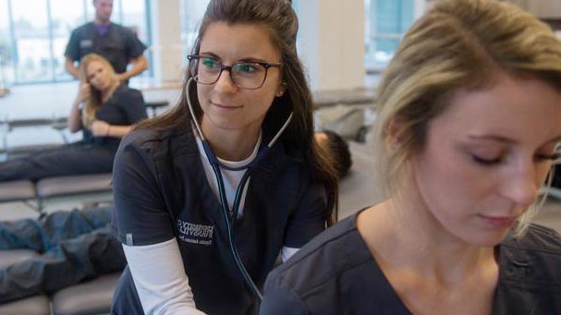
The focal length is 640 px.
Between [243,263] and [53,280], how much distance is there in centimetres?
125

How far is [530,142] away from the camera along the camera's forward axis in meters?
0.67

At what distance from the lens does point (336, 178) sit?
1338mm

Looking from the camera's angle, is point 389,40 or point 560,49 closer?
point 560,49

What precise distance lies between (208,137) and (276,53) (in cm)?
22

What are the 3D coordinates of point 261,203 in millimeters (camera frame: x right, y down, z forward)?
(-40, 94, 1291)

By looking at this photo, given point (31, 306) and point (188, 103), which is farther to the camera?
point (31, 306)

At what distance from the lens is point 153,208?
1209 mm

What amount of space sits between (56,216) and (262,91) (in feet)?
6.42

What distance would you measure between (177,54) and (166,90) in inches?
101

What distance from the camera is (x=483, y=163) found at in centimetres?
68

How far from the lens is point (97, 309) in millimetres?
2144

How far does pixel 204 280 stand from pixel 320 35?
17.4 feet

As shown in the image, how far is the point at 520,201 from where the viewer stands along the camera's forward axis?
0.68 meters

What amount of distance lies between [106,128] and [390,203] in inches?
124

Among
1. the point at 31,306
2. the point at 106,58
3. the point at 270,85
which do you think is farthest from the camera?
the point at 106,58

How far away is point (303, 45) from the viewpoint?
145cm

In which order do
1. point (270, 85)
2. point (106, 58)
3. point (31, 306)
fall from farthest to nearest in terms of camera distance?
point (106, 58) > point (31, 306) > point (270, 85)

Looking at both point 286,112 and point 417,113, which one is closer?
point 417,113

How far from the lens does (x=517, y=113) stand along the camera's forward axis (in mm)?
663

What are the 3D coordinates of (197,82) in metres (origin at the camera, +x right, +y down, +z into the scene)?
(-0.16, -0.14, 1.23)

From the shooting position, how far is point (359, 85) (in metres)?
6.76

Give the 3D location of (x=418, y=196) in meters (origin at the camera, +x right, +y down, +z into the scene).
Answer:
(0.16, 0.05, 0.76)
